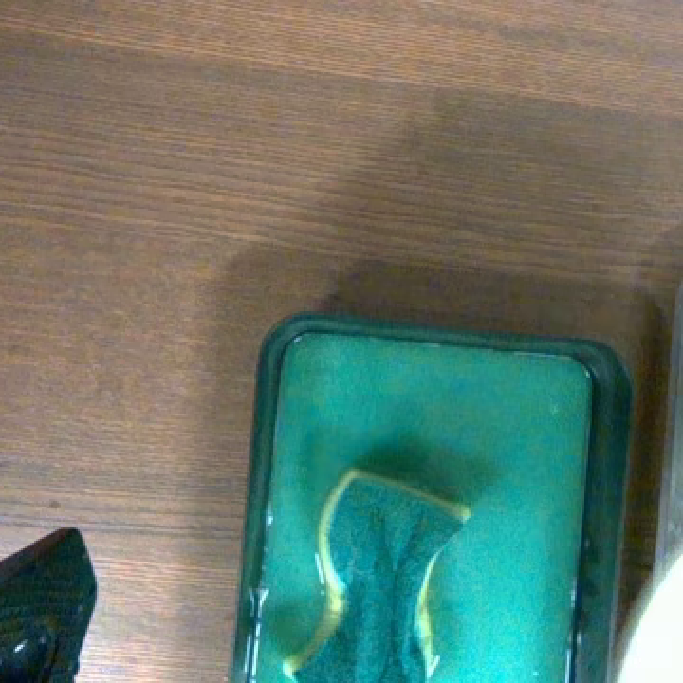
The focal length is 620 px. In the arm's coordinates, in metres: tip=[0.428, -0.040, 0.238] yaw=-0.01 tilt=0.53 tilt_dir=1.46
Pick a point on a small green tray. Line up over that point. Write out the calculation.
Small green tray: pixel (590, 644)
Spot straight below the gripper: (368, 437)
Offset right in the image: about 0.119 m
Offset up in the image: about -0.106 m
Image right, in the arm's axes = (cos(yaw), sin(yaw)) = (cos(-0.01), sin(-0.01)) = (1.000, -0.010)
Image up, in the arm's axes = (-sin(yaw), cos(yaw)) = (0.010, 1.000)
Move = offset right * image right + offset up * image up = 0.119 * (1.000, -0.010) + (-0.106) * (0.010, 1.000) = (0.118, -0.107) m
New position = tip + move = (0.428, -0.040) + (0.118, -0.107) = (0.546, -0.147) m
Distance to move = sqrt(0.118^2 + (-0.107)^2) = 0.159 m
Lined up before moving (within 0.02 m)? 0.159 >= 0.02, so no
